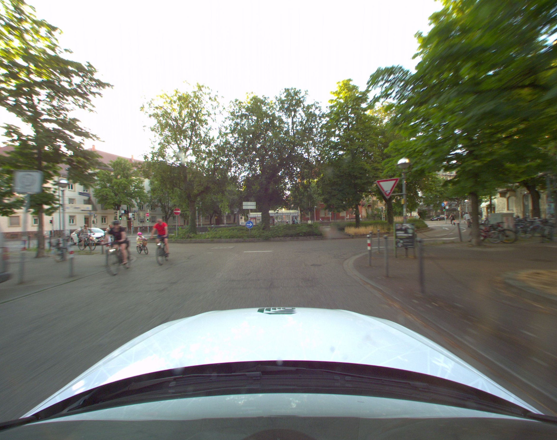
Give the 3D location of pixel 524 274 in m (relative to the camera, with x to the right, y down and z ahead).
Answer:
(5.01, 1.10, 4.85)

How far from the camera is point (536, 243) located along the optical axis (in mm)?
11035

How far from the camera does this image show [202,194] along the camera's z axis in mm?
20932

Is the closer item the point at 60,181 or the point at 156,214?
the point at 60,181

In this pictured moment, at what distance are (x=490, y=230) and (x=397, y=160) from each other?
7.38 m

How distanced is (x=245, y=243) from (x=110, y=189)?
136 ft

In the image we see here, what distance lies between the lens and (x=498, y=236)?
1245 cm

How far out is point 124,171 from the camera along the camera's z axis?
155 feet

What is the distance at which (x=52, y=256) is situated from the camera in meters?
11.4

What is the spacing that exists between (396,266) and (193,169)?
1468cm

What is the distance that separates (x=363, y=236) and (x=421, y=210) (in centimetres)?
6105

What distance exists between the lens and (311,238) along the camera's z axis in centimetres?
1771

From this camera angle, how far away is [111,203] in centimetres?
4098

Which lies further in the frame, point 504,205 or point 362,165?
point 504,205

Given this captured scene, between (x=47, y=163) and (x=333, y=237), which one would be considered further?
(x=333, y=237)

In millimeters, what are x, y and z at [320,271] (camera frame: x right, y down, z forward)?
(1162, 1450, 6618)

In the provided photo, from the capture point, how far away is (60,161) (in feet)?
38.3

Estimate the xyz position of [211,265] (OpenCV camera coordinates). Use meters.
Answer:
(-2.39, 1.57, 8.13)

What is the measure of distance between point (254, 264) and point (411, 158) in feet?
24.4

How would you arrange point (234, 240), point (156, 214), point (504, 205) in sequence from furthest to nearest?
point (156, 214) > point (504, 205) > point (234, 240)

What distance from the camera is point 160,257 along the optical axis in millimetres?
10318

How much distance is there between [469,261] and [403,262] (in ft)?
6.56

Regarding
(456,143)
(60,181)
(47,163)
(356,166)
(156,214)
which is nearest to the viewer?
(456,143)
